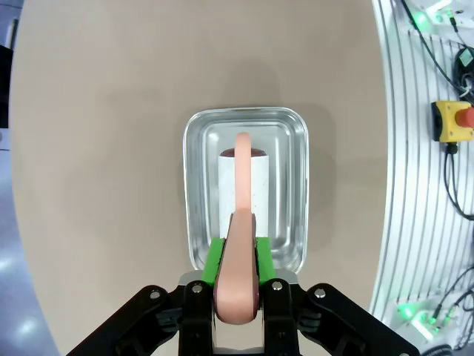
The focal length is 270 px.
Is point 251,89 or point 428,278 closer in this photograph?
point 251,89

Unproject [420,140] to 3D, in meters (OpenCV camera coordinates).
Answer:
(0.365, -0.080, 0.440)

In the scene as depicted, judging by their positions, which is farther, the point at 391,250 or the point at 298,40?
the point at 391,250

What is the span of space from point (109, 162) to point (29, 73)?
0.229m

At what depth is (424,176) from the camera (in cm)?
44.8

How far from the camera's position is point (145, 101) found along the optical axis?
1.055ft

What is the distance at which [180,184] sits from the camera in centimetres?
33.3

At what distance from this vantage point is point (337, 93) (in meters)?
0.303

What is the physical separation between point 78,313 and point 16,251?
1570 millimetres

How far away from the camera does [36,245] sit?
1.202ft

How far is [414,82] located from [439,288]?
18.51 inches

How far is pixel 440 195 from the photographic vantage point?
449mm

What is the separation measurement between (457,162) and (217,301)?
588 millimetres

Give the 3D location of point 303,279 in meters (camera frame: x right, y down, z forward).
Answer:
(0.091, 0.131, 0.340)

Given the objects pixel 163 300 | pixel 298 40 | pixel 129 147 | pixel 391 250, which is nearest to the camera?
pixel 163 300

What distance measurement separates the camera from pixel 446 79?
0.414 m

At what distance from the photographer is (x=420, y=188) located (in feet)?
1.483
